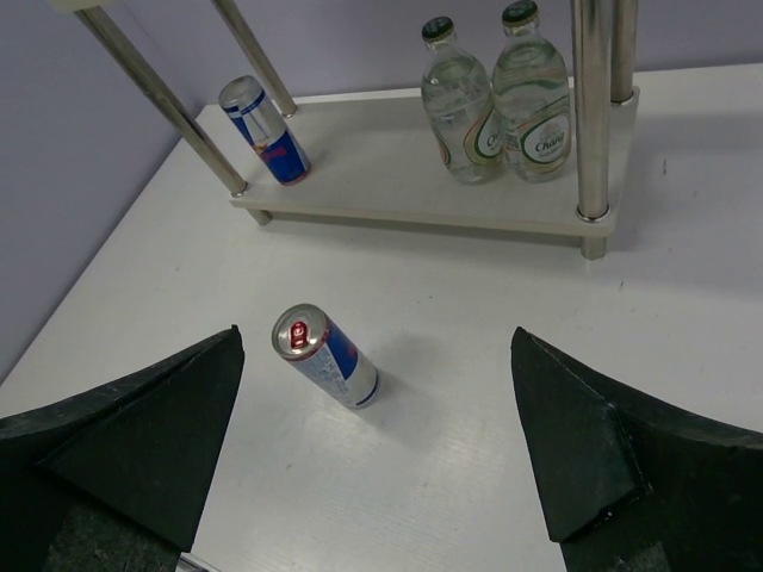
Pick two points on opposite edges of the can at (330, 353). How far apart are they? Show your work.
Physical size ≈ 4.8 cm
Edges: (307, 377), (347, 338)
Size in the image = √((347 − 307)² + (377 − 338)²) = 56 px
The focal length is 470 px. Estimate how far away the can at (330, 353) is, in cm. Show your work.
Distance = focal length × physical size / size in the image = 470 × 4.8 / 56 = 40.3 cm
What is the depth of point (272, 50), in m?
0.788
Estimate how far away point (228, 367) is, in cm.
13.7
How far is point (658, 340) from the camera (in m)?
0.413
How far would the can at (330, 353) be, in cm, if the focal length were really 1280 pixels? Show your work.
Distance = focal length × physical size / size in the image = 1280 × 4.8 / 56 = 109.7 cm
